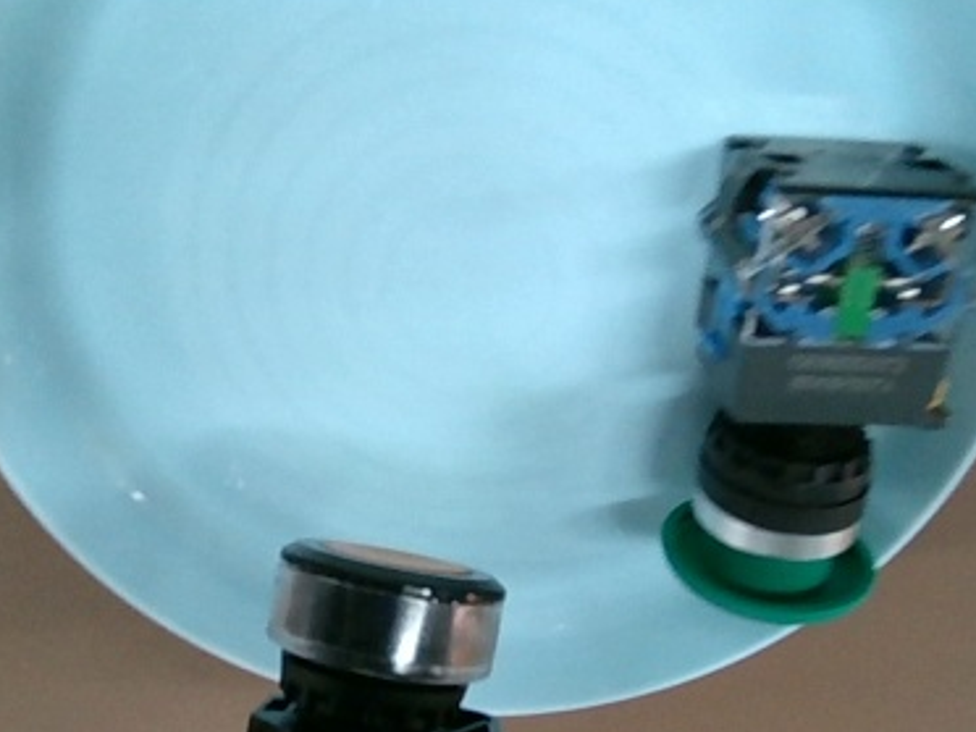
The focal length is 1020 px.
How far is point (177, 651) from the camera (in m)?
0.233
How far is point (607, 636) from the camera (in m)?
0.210
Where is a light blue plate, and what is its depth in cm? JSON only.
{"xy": [337, 90], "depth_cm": 16.3}
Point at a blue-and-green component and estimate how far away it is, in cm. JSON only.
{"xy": [838, 287], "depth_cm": 15.1}
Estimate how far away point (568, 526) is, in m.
0.204
